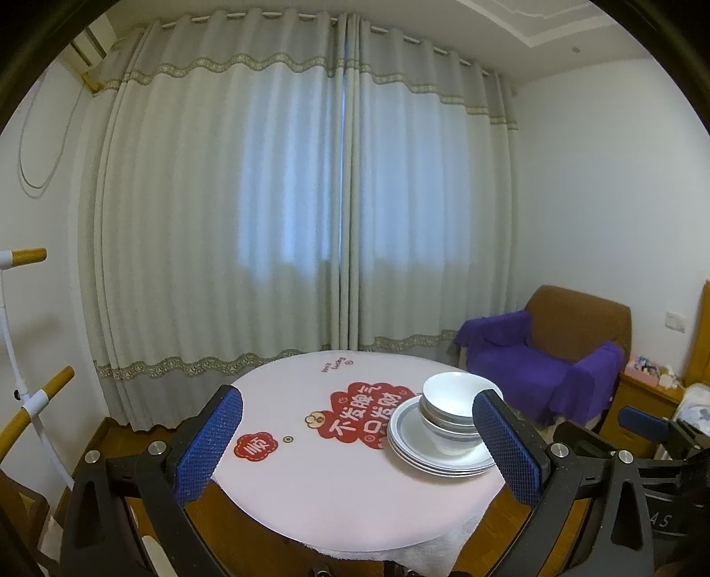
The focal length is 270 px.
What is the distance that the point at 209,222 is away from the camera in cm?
95.3

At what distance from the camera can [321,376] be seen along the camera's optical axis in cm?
52.0

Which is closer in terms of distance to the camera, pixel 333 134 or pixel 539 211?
pixel 333 134

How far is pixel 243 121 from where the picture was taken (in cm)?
89.5

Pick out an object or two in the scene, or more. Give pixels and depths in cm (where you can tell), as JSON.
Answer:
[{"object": "round pink table", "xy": [311, 488], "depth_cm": 25.9}, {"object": "wooden rack", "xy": [31, 400]}, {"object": "red printed design", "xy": [355, 417]}]

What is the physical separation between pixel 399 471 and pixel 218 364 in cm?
102.2

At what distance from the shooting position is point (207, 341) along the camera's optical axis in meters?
1.05

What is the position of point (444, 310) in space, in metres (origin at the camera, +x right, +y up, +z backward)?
(0.478, -0.009, -1.398)

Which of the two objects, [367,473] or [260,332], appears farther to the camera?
[260,332]

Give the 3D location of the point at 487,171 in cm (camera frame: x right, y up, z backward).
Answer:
(73.6, 74.4, -126.0)

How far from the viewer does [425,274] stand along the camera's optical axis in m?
1.28

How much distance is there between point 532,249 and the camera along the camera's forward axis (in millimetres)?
1399

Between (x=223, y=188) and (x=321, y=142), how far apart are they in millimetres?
448

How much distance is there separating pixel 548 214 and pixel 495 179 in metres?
0.37

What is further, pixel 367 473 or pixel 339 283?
pixel 339 283

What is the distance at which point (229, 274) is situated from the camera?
1.04m

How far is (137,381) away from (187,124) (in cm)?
114.3

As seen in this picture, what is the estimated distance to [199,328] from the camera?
3.352 ft
